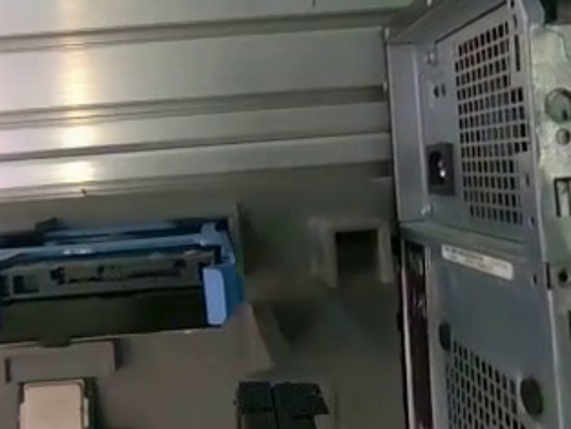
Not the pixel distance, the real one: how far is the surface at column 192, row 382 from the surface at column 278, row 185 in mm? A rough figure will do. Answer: Around 109 millimeters, point to point.
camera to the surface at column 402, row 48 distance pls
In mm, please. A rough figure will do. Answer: Looks like 373 millimeters.
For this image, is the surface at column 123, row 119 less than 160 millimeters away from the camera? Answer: no
